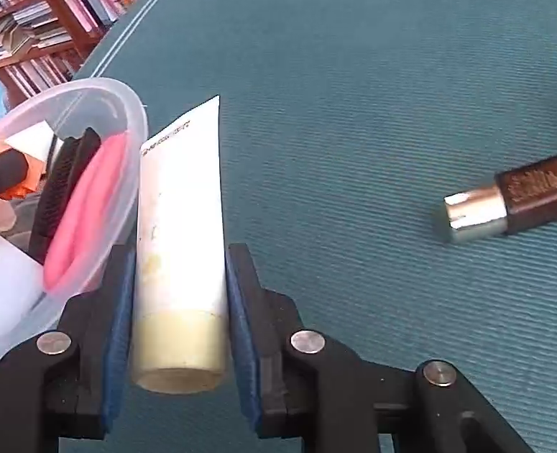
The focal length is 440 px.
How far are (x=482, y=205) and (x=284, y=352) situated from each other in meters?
0.11

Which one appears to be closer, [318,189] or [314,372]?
[314,372]

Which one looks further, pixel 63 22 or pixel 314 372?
pixel 63 22

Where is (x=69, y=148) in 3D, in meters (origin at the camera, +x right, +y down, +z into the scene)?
(-0.139, -0.050, 0.267)

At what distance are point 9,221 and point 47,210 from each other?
0.129 ft

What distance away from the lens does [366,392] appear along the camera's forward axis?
2.86 inches

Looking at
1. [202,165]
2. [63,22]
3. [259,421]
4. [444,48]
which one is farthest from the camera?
[63,22]

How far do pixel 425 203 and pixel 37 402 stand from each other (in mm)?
162

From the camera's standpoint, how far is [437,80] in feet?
0.70

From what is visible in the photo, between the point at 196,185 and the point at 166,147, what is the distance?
0.02 m

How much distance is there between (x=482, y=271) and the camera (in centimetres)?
15.7

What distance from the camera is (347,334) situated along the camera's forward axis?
6.47 inches

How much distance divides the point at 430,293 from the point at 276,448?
3.11 inches

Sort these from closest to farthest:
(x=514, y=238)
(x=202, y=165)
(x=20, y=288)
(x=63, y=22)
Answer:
(x=202, y=165) < (x=514, y=238) < (x=20, y=288) < (x=63, y=22)

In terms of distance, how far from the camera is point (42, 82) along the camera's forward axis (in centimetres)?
185.0

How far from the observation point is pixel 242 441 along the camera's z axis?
0.15m

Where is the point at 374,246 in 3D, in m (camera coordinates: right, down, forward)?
(0.040, 0.009, 0.180)

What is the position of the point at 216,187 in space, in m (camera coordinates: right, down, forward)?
(-0.018, -0.011, 0.127)

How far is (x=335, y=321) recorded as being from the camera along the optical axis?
16.9 centimetres

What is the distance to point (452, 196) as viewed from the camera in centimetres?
16.2

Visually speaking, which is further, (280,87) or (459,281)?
(280,87)

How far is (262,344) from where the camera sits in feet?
0.27

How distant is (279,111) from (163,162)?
0.421 ft
